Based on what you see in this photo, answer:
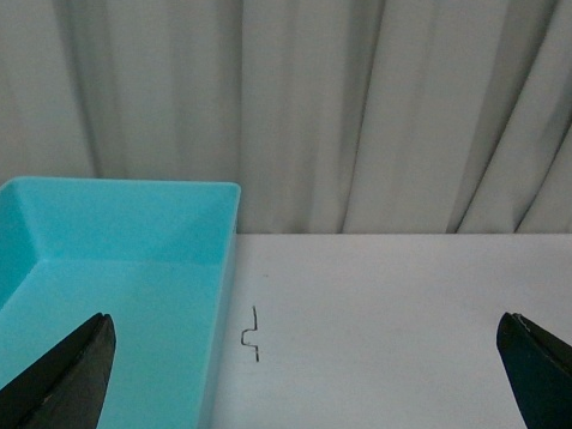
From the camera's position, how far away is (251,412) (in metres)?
0.38

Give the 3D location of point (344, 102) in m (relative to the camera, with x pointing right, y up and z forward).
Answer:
(0.061, 0.118, 0.508)

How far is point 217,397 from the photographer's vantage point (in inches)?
15.30

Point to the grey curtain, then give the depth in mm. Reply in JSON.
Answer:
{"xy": [258, 65], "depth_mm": 470}

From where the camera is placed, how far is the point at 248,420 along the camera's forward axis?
373 millimetres

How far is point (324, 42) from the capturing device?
1.529 ft

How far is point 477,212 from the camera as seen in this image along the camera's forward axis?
0.60 m

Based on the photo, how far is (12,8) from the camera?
41.6 centimetres

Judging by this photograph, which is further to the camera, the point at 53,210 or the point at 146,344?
the point at 53,210

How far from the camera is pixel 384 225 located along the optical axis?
0.60 metres

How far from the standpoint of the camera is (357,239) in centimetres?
59.3

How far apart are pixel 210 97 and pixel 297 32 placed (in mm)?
110

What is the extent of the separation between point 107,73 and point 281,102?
0.18 metres

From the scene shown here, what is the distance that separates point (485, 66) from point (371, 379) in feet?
1.04

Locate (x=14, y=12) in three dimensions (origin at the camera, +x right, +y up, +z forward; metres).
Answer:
(-0.247, 0.184, 0.418)

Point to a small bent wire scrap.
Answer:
[256,327]

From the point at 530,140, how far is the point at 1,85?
56.6 centimetres

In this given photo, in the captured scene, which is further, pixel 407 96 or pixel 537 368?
pixel 407 96

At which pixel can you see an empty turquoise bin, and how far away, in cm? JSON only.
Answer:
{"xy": [53, 319], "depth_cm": 44.8}

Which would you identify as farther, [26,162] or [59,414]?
[26,162]
